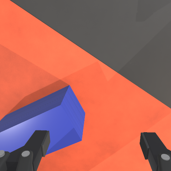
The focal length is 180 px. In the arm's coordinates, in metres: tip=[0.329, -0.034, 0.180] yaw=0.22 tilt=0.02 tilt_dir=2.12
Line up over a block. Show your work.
Block: at (39, 116)
Where the gripper would land: (95, 77)
Gap right in the picture: about -0.069 m
Gap up in the picture: about -0.029 m
Picture right, in the arm's axes = (cos(yaw), sin(yaw)) = (cos(0.22), sin(0.22)) = (0.976, 0.218)
Picture up, in the arm's axes = (-sin(yaw), cos(yaw)) = (-0.218, 0.976)
Move = gap right * picture right + gap up * picture up = -0.069 * (0.976, 0.218) + (-0.029) * (-0.218, 0.976) = (-0.061, -0.043) m
New position = tip + move = (0.329, -0.034) + (-0.061, -0.043) = (0.268, -0.077) m
Distance to move = sqrt((-0.061)^2 + (-0.043)^2) = 0.075 m
Lined up before the move (within 0.02 m)? 0.075 >= 0.02, so no
